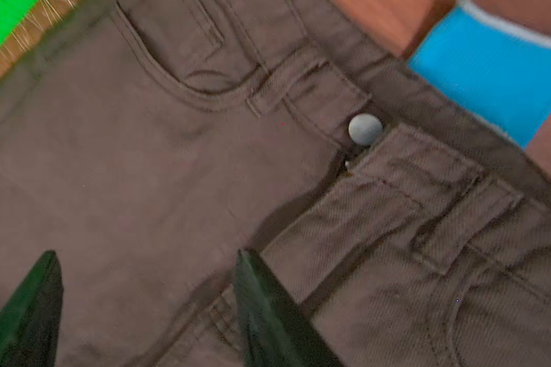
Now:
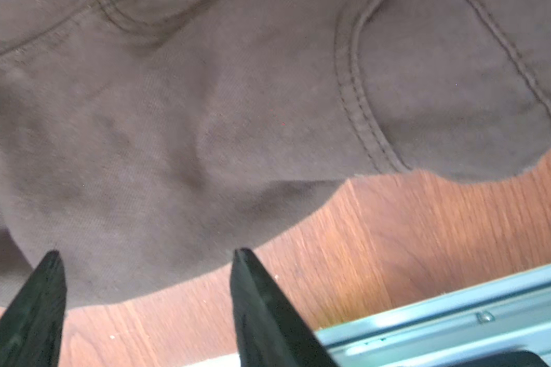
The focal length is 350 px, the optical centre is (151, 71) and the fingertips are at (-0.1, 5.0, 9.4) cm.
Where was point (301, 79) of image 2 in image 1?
out of view
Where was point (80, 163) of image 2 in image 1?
out of view
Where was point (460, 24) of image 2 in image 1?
[549, 325]
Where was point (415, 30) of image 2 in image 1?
[506, 332]
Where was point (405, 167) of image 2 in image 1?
out of view
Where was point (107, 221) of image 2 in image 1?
out of view
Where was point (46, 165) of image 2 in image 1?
out of view
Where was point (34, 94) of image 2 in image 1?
out of view
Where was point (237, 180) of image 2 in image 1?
out of view
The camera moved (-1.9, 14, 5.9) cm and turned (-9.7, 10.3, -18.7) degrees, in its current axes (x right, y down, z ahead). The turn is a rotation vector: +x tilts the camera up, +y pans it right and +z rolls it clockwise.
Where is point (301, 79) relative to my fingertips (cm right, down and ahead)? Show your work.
Same point in image 1: out of view, so can't triangulate
Depth ≈ 15.9 cm
Right of the camera = (x − centre x) × depth ÷ focal length = (301 − 151) × 15.9 ÷ 350 = 6.8 cm
Down from the camera = (y − centre y) × depth ÷ focal length = (79 − 71) × 15.9 ÷ 350 = 0.4 cm
Offset = (right, down, depth) − fingertips = (6.8, 0.4, 15.9) − (-0.1, 5.0, 9.4) = (6.9, -4.6, 6.5) cm
Is that point where the fingertips would close? no
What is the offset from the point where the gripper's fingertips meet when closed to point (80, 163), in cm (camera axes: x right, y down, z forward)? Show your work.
Same point in image 1: out of view, so can't triangulate
Depth ≈ 17.7 cm
Right of the camera ≈ -3.6 cm
Down from the camera ≈ 4.4 cm
Offset = (right, down, depth) − fingertips = (-3.6, 4.4, 17.7) − (-0.1, 5.0, 9.4) = (-3.5, -0.6, 8.3) cm
Is that point where the fingertips would close? no
